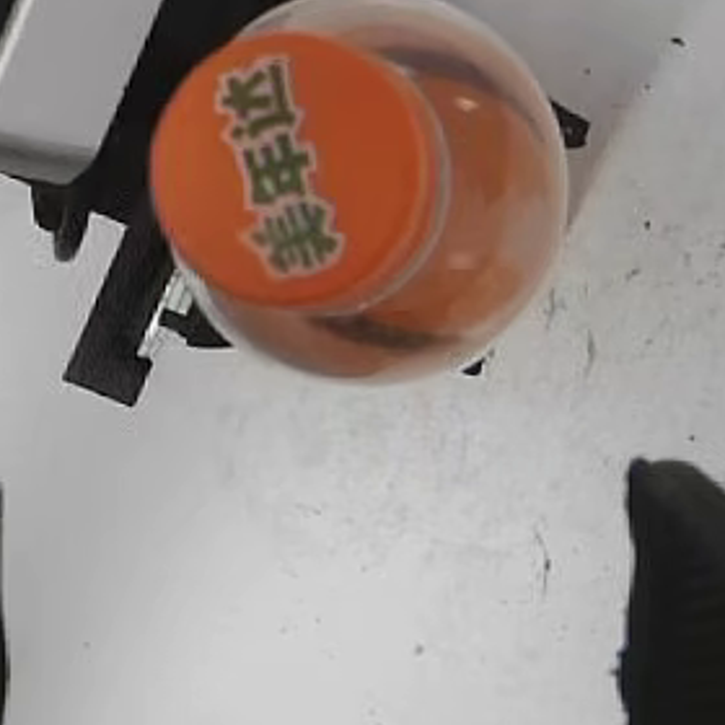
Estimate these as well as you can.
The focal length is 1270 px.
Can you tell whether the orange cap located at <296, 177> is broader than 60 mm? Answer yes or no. no
